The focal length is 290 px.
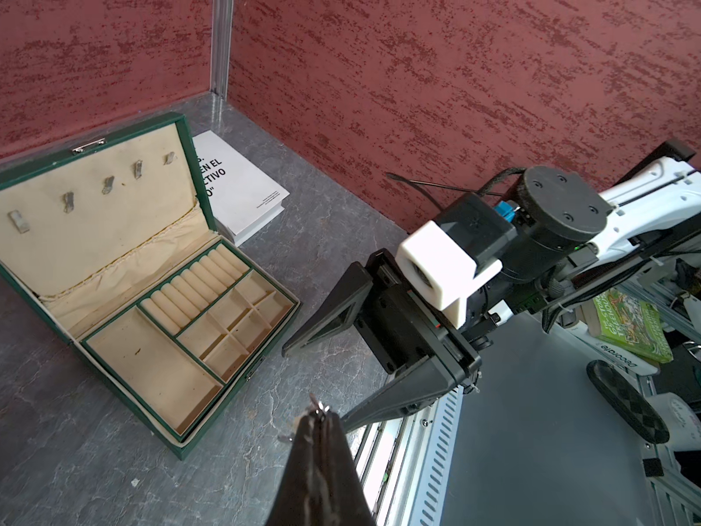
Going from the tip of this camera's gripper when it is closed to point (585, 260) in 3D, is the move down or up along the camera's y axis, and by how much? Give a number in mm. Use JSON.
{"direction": "up", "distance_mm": 53}

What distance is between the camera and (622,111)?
1.756 ft

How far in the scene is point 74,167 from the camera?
0.270 meters

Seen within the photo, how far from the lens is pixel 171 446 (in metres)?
0.294

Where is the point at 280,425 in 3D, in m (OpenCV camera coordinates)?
(-0.097, 0.207, 0.395)

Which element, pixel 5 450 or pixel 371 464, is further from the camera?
pixel 371 464

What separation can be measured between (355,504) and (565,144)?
0.702 metres

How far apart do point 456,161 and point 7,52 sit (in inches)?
31.62

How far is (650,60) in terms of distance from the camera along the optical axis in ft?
1.613

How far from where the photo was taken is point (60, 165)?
0.838ft

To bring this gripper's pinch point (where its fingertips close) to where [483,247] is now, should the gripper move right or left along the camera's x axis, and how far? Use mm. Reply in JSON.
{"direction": "right", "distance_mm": 70}

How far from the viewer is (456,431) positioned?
0.502m

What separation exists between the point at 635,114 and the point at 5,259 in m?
0.864

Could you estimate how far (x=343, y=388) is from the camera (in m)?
0.462

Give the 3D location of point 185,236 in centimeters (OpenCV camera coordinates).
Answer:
(-24.7, -3.6, 41.4)

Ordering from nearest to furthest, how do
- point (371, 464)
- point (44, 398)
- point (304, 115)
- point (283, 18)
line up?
point (44, 398) → point (371, 464) → point (283, 18) → point (304, 115)

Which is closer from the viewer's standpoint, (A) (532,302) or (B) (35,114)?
(A) (532,302)

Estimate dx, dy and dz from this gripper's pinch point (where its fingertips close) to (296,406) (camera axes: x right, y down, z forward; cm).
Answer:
(-6.9, 14.2, 32.3)

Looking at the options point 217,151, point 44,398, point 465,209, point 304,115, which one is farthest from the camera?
point 304,115

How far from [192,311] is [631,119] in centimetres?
74.4

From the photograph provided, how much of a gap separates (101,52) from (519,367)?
996 mm

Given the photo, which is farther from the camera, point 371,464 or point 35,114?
point 35,114

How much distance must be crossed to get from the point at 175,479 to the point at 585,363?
2.752 ft

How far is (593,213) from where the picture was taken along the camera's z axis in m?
0.217

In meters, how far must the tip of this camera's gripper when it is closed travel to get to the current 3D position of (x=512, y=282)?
0.201

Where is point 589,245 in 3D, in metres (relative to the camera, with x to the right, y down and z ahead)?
(0.236, -0.017, 0.322)

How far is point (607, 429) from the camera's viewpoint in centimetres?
64.2
